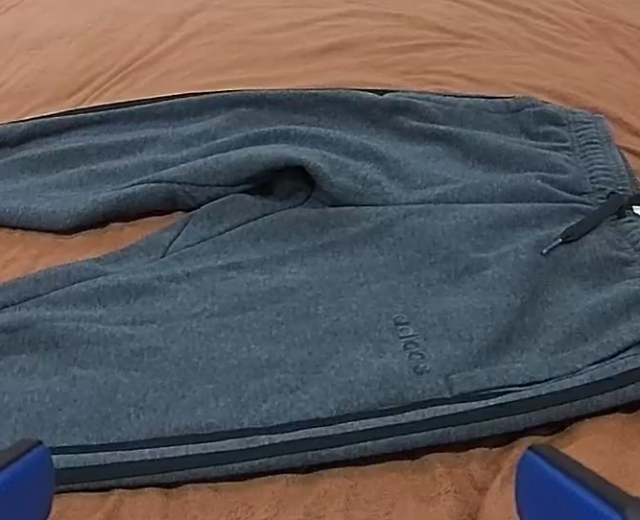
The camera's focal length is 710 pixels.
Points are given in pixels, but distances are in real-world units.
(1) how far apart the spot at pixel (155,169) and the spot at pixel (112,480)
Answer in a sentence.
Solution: As the crow flies, the spot at pixel (155,169) to the spot at pixel (112,480) is 11.3 in.
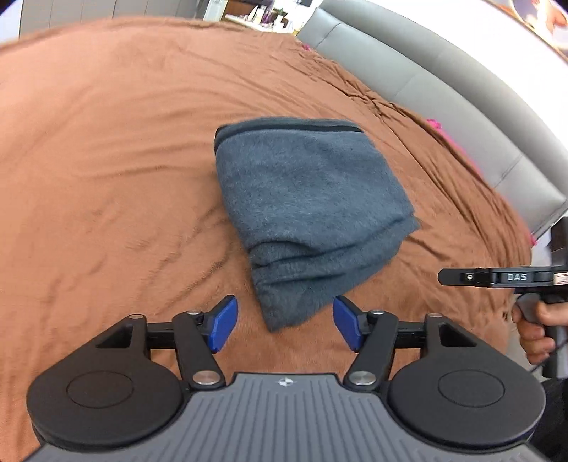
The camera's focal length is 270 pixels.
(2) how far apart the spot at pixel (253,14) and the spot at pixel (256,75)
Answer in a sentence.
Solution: As the crow flies, the spot at pixel (253,14) to the spot at pixel (256,75) is 63.0 in.
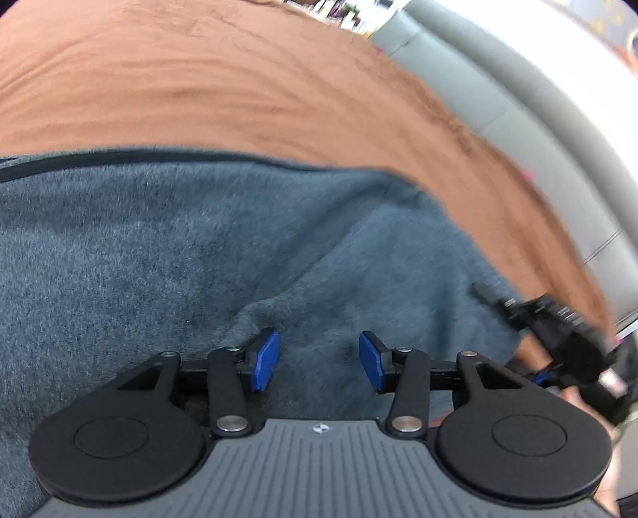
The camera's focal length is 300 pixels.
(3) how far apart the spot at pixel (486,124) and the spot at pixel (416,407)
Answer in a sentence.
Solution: As the crow flies, the spot at pixel (486,124) to the spot at pixel (416,407) is 42.5 in.
